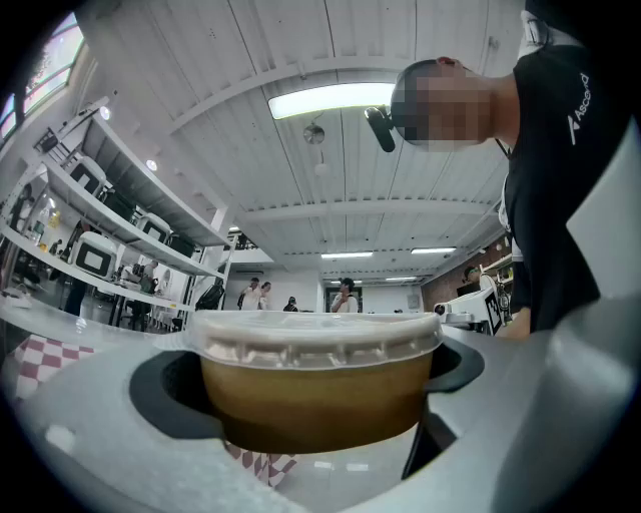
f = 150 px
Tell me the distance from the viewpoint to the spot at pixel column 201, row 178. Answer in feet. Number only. 4.8
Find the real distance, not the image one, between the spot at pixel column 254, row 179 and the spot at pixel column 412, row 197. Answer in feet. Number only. 7.3
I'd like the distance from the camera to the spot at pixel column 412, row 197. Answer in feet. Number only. 6.3
